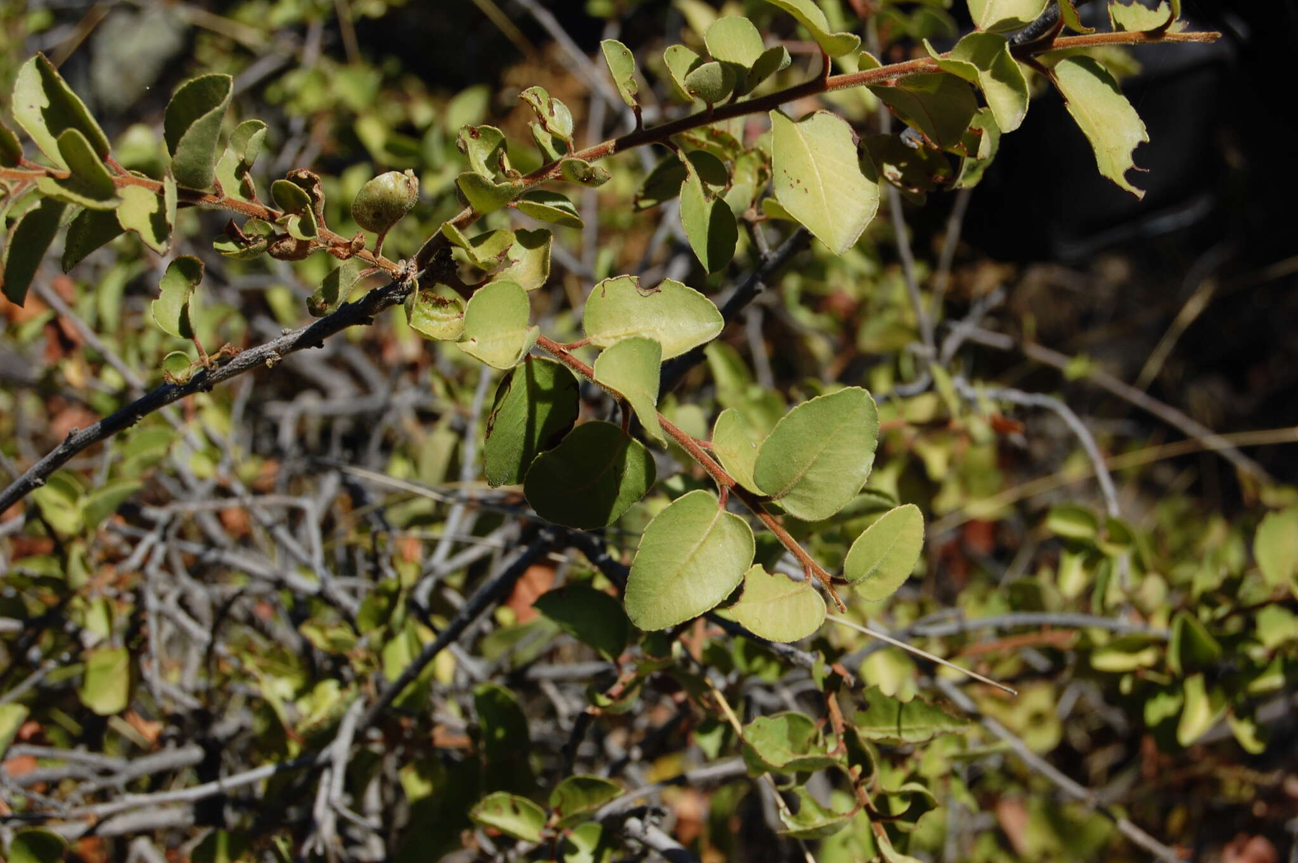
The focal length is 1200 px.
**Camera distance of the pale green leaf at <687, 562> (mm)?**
217 millimetres

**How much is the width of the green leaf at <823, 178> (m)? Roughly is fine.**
0.02 metres

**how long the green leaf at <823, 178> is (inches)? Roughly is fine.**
1 inch

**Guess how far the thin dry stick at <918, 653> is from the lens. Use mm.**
252 millimetres

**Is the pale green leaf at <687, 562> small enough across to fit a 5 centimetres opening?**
yes

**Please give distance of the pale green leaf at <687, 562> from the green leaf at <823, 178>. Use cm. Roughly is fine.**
8 centimetres

